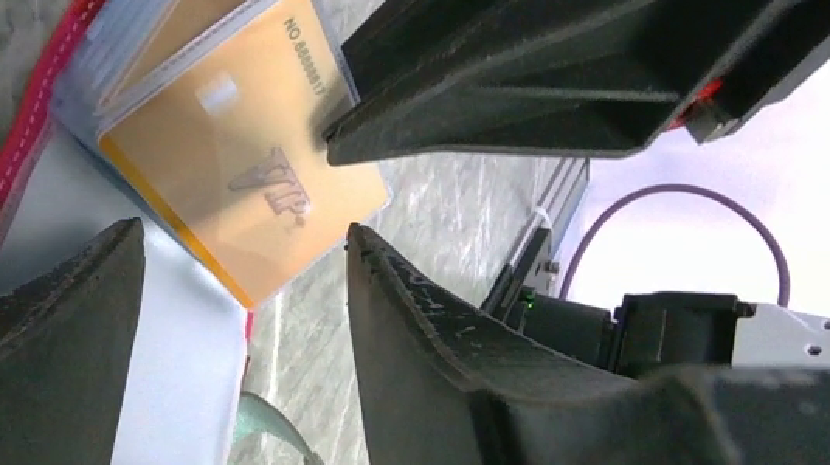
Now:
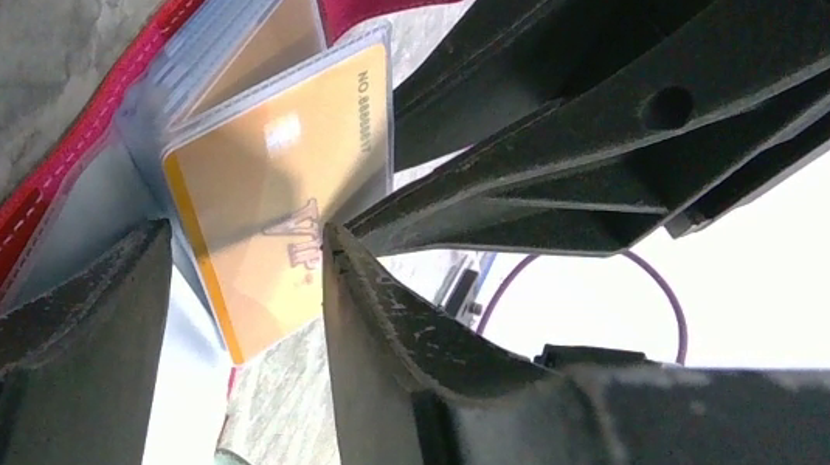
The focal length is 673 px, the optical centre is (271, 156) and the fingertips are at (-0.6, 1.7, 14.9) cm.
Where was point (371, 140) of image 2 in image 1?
[323, 81]
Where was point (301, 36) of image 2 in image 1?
out of view
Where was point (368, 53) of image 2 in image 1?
[288, 0]
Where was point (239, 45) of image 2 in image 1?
[164, 13]
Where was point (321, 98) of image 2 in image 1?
[250, 53]
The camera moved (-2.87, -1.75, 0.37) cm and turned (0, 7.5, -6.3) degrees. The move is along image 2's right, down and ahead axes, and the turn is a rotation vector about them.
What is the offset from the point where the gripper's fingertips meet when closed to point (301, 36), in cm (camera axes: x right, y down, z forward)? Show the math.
Same point in image 1: out of view, so can't triangulate
Estimated depth: about 15.4 cm
Right of the camera = (x - centre x) * depth / focal length = (301 - 271) * 15.4 / 673 = 0.7 cm
Down from the camera = (y - centre y) * depth / focal length = (36 - 156) * 15.4 / 673 = -2.7 cm
Offset = (right, down, depth) - fingertips = (0.7, -2.7, 15.4) - (-0.6, 1.7, 14.9) = (1.3, -4.4, 0.5) cm
Would closing now pinch that exact spot? no
